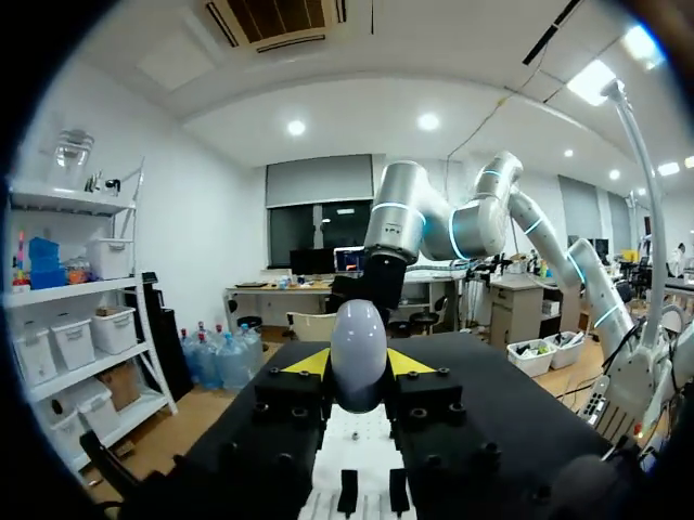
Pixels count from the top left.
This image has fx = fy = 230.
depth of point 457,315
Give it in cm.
It's 246.0cm away.
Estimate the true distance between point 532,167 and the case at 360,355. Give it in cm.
roughly 409.0cm
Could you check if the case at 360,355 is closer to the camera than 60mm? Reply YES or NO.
NO
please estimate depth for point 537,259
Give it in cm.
Point 537,259 sits about 205.7cm away.
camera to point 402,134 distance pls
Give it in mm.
The depth is 2333mm.
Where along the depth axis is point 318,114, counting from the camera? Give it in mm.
The camera is 1886mm from point 318,114.
